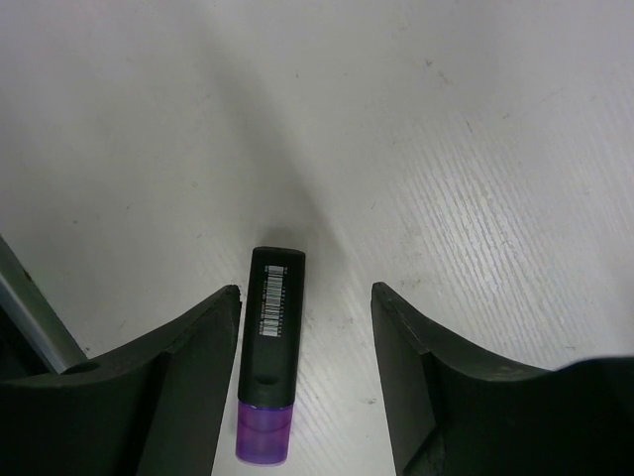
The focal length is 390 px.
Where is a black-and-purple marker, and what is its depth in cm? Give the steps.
Position in the image: (269, 347)
Opposite edges: (242, 354), (297, 359)
Apparent size = √((297 - 242)² + (359 - 354)²) = 55 px
Physical size ≈ 2.5 cm
Distance = focal length × physical size / apparent size = 390 × 2.5 / 55 = 17.7 cm
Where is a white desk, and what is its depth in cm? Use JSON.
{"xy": [446, 149], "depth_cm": 17.0}
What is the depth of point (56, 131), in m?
0.173
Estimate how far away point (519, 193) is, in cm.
17.3
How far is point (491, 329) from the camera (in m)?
0.186
